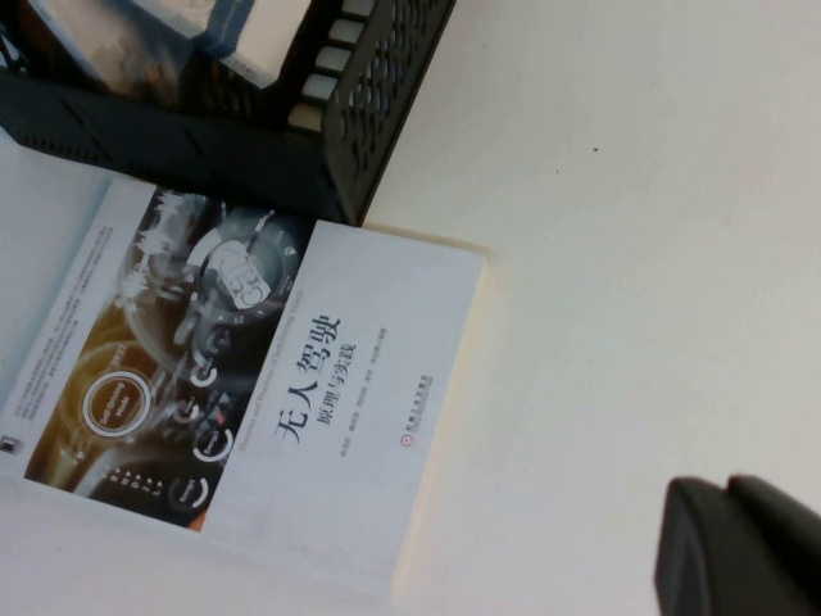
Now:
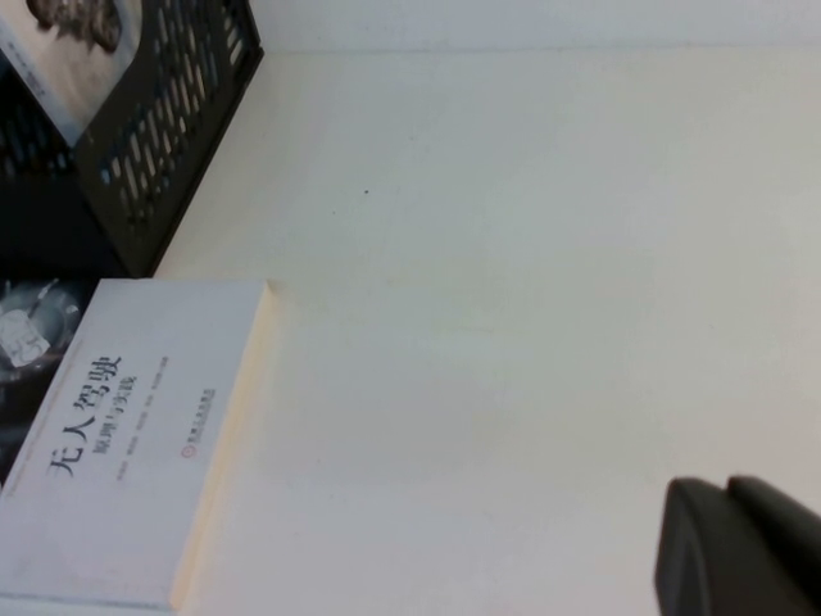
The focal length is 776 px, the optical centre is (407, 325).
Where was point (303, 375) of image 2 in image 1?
[518, 371]
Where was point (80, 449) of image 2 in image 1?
[305, 415]
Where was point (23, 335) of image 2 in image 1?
[243, 273]
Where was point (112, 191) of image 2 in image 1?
[345, 145]
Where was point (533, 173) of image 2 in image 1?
[792, 159]
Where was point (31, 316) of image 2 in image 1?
[250, 251]
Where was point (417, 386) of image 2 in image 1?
[635, 408]
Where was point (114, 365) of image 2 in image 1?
[334, 327]
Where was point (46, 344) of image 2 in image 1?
[267, 288]
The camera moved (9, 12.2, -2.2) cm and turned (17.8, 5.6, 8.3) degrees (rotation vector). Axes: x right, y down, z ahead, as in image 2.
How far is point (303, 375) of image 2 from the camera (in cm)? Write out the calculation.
Same point in image 1: (518, 371)
Lens distortion: small
With the camera's turn undone = (518, 371) rotated by (-17.8, -5.6, -8.3) degrees = (470, 611)
Shift in y = 611 - 375 = 236 px
Pixels from centre = 611 - 325 = 286 px
Depth = (focal length × move down - pixels from centre × move ahead) / shift = (776 × 12.2 - 286 × (-2.2)) / 236 = (9467.2 - (-629.2)) / 236 = 10096.4 / 236 = 42.8 cm
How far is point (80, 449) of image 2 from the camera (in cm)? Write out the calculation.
Same point in image 1: (305, 415)
Lens distortion: small
With the camera's turn undone = (305, 415) rotated by (-17.8, -5.6, -8.3) degrees = (247, 703)
Shift in y = 703 - 449 = 254 px
Pixels from centre = 703 - 325 = 378 px
Depth = (focal length × move down - pixels from centre × move ahead) / shift = (776 × 12.2 - 378 × (-2.2)) / 254 = (9467.2 - (-831.6)) / 254 = 10298.8 / 254 = 40.5 cm
